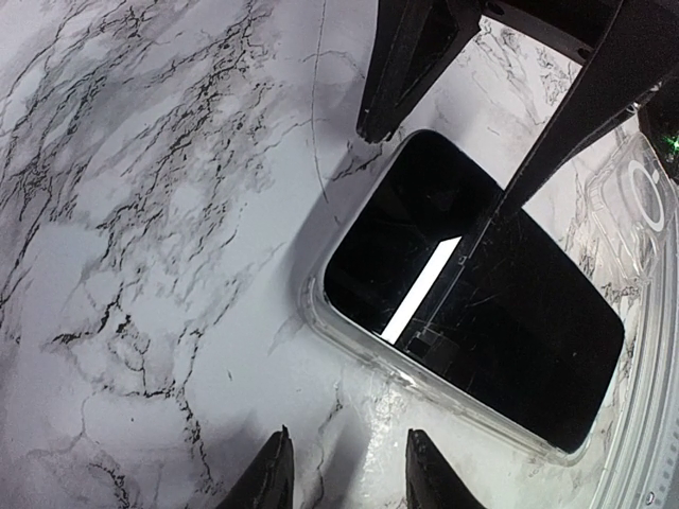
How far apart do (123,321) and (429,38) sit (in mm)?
144

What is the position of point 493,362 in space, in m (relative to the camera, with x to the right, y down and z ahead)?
(0.050, 0.034, 0.112)

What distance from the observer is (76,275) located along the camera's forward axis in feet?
0.30

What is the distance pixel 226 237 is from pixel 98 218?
4.6cm

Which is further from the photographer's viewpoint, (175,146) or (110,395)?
(175,146)

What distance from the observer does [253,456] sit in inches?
3.84

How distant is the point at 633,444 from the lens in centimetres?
15.5

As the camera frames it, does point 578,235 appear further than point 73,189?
Yes

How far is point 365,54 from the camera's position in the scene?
152mm

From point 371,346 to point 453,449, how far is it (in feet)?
0.19

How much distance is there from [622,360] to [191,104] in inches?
9.88

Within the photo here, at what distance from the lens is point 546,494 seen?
0.12 meters

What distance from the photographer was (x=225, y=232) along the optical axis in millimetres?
112

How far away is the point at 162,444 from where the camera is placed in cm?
9.0

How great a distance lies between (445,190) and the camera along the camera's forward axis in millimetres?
113

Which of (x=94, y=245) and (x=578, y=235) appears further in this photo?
(x=578, y=235)

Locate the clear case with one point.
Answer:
(315, 302)

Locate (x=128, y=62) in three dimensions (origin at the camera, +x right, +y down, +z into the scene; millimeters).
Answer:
(-91, -84, 115)
